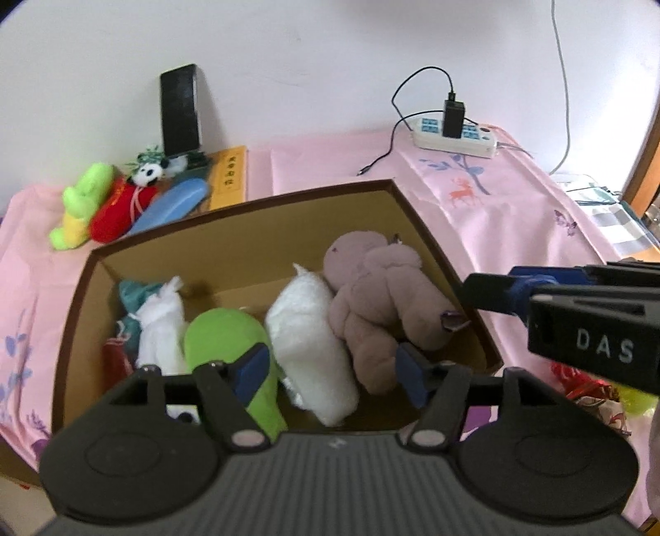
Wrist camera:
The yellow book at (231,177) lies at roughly 0.487 metres from the camera.
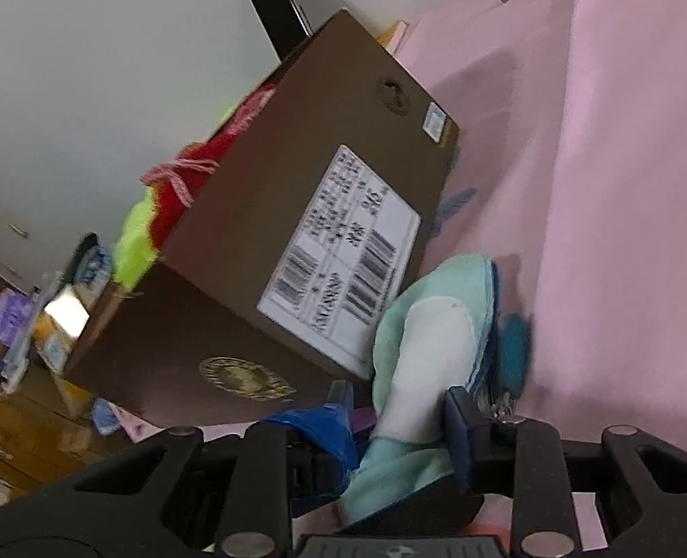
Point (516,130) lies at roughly 0.264 metres from the camera.
